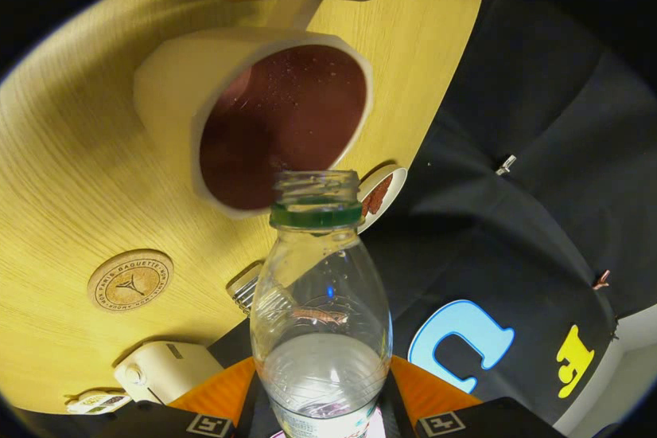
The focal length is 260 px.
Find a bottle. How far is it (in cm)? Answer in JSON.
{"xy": [320, 310], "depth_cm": 8.9}
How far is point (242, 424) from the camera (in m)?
0.070
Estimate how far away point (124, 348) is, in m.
0.259
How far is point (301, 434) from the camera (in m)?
0.104
